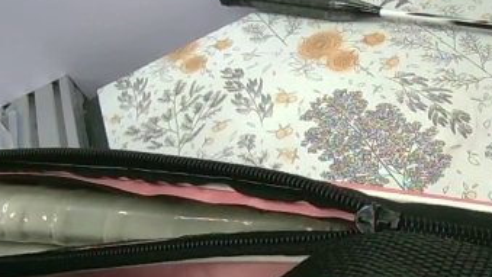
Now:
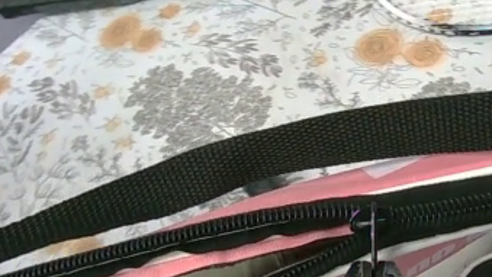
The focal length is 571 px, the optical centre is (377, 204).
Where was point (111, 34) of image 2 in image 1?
[310, 45]
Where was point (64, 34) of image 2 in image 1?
[268, 32]
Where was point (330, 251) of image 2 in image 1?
moved
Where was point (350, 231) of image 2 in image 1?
moved
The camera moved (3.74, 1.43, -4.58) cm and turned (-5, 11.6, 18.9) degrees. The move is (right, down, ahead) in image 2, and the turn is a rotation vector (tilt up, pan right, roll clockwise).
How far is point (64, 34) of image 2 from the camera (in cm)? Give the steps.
Same point in image 1: (268, 32)
Lens distortion: small
Without the rotation = (268, 32) rotated by (5, -11.6, -18.9) degrees = (73, 32)
Disparity in x = 73 - 64 = 9 px, too small to triangulate
Depth ~ 58.5 cm
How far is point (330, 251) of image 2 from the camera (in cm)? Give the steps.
Same point in image 1: it moved, so can't triangulate
Depth ~ 15.1 cm
